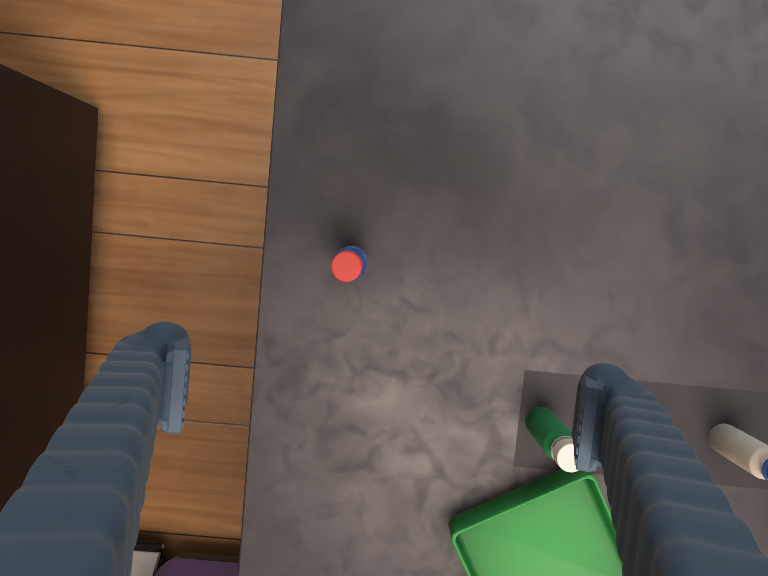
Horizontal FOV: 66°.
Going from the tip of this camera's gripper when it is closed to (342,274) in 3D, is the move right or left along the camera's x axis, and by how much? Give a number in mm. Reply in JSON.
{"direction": "left", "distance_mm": 28}

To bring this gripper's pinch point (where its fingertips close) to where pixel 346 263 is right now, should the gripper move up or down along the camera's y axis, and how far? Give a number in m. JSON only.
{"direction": "up", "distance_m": 0.068}

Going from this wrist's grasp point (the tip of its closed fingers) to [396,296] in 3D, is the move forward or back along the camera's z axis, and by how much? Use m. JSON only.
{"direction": "forward", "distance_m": 0.200}

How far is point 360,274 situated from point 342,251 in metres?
0.029

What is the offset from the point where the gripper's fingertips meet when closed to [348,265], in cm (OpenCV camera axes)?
(-2.4, -6.7, 11.1)

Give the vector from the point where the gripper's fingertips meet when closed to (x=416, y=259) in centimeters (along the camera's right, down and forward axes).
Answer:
(2.8, -7.5, 19.7)

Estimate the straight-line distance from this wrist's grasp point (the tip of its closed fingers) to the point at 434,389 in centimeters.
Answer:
21.5

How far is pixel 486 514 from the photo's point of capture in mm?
492

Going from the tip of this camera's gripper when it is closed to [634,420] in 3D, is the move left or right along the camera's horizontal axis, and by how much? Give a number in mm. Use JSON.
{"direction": "right", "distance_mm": 93}

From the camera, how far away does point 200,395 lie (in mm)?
1279

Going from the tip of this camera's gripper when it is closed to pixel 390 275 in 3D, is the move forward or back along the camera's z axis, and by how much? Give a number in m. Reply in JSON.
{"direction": "forward", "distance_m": 0.198}

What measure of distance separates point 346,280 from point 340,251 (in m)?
0.032

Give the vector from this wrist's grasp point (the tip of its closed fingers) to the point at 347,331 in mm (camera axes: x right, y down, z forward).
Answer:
(-31, -14, 202)

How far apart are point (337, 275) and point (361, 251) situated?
5.2cm

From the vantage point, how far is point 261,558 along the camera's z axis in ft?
1.701

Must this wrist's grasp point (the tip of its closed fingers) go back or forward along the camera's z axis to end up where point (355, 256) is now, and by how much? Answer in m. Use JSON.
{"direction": "forward", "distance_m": 0.110}

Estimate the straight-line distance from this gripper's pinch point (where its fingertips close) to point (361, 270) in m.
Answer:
0.137

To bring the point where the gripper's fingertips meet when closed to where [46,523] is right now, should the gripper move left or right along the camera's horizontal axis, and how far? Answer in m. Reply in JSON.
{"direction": "left", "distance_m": 0.060}

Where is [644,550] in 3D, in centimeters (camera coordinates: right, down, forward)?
(5.9, 5.9, 13.3)

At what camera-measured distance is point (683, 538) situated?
0.405ft
